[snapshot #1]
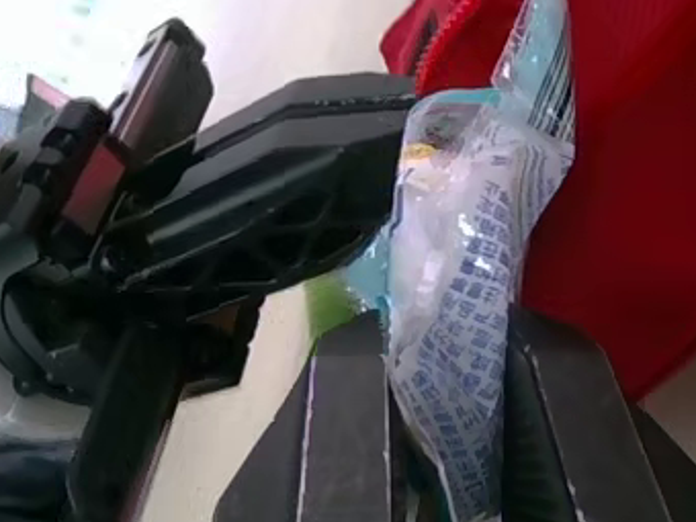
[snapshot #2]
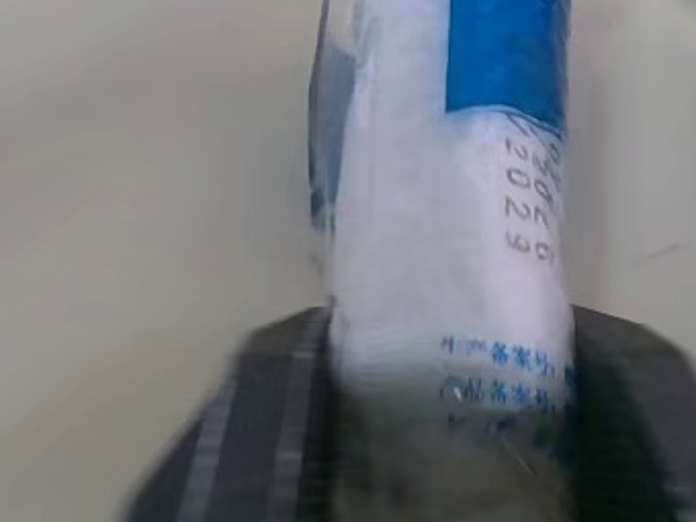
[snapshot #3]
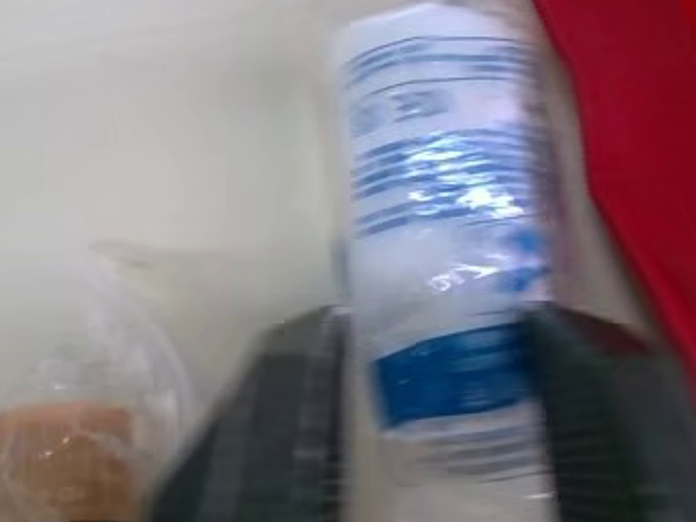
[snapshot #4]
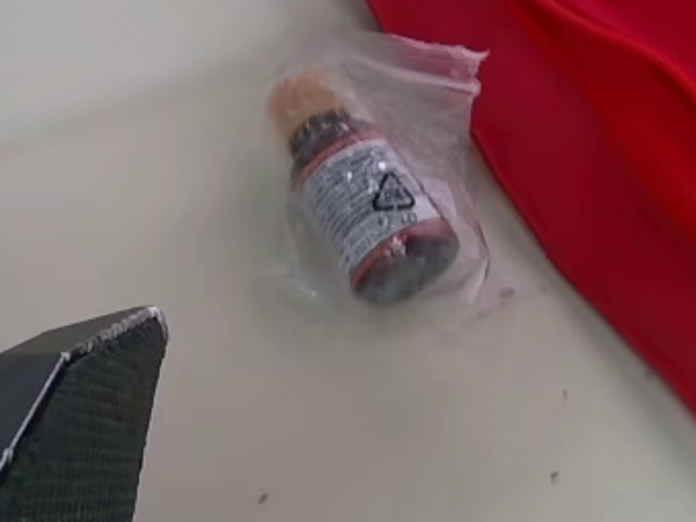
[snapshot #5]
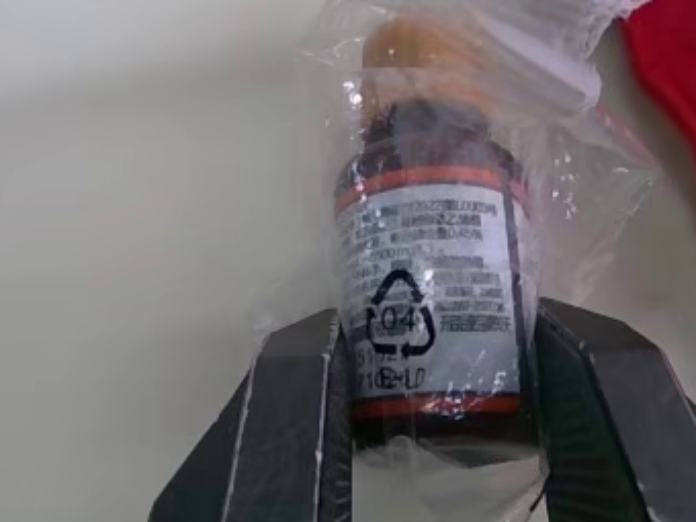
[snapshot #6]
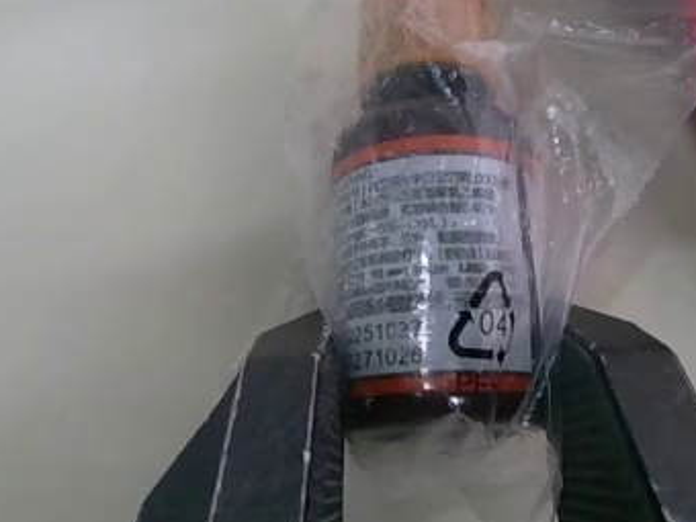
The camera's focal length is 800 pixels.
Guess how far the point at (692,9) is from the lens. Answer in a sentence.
Measured from the camera, the point at (692,9) is 4.1 inches away.
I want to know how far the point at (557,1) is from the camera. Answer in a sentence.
In camera coordinates, the point at (557,1) has a depth of 4.2 inches.
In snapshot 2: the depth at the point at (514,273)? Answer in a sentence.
The distance between the lens and the point at (514,273) is 3.1 inches.
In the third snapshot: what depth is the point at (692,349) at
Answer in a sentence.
From where the picture was taken, the point at (692,349) is about 4.6 inches away.
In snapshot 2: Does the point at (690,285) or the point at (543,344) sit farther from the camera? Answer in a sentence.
Depth comparison of the point at (690,285) and the point at (543,344): the farther is the point at (690,285).
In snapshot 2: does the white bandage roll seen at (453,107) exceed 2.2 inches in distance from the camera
Yes.
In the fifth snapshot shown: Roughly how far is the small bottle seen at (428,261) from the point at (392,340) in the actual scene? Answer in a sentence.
The point at (392,340) lies at a distance from the small bottle seen at (428,261) of about 0.4 inches.
